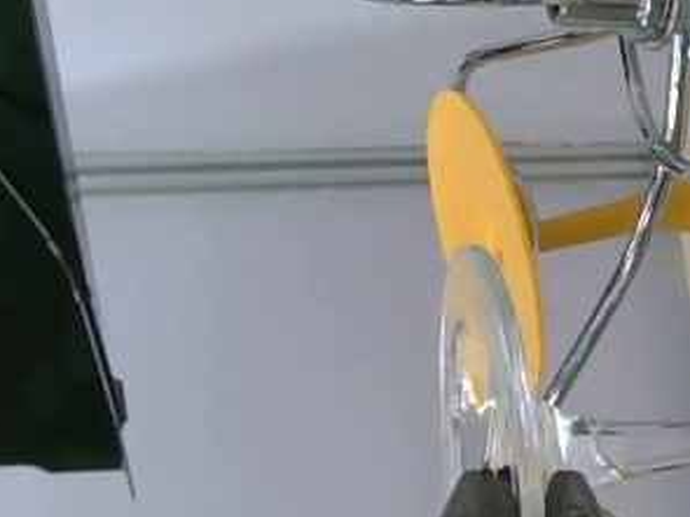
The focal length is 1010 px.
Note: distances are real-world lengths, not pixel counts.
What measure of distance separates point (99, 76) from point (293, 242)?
9.10 inches

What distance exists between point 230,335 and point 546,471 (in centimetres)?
85.3

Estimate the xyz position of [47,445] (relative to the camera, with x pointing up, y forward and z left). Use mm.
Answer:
(-73, 419, 112)

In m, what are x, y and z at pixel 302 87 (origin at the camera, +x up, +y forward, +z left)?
(0.144, 0.901, 0.030)

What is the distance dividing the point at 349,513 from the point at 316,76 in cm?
38.4

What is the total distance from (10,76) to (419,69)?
570mm

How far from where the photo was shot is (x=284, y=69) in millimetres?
868

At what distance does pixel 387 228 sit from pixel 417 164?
6.9 centimetres

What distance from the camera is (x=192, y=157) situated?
1.009 m

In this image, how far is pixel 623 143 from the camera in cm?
100.5

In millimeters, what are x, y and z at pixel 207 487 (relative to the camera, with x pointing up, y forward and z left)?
(-204, 927, 118)

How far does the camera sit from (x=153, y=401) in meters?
0.951

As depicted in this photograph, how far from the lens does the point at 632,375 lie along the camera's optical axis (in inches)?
38.07

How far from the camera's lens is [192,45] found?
837 millimetres

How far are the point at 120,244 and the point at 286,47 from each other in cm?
27.3

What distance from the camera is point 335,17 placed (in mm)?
800

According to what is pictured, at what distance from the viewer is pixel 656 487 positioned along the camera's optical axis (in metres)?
0.930

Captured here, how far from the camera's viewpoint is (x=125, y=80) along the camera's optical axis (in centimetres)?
88.1
